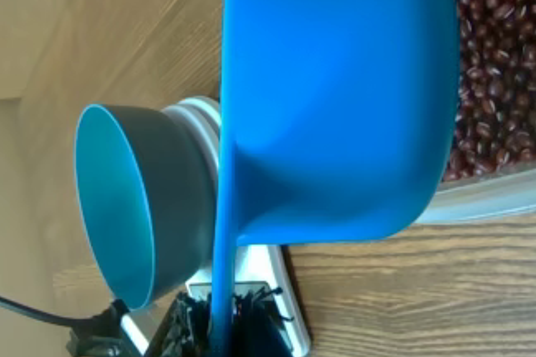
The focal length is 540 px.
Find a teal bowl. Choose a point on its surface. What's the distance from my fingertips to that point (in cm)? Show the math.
Where the fingertips would meet: pixel (232, 328), depth ≈ 9.5 cm
Teal bowl: pixel (144, 184), depth ≈ 35.6 cm
Ahead = object depth - fingertip depth = 35.6 - 9.5 = 26.1 cm
Right of the fingertips ≈ -5.8 cm
Down from the fingertips ≈ 0.0 cm
Straight-line distance = sqrt(ahead^2 + right^2 + down^2) = sqrt(26.1^2 + (-5.8)^2 + 0.0^2) = 26.7 cm
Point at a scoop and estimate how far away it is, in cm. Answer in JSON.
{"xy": [339, 90], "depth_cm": 9.0}
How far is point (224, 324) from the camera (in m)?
0.076
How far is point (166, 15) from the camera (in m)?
0.523
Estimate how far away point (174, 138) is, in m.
0.395
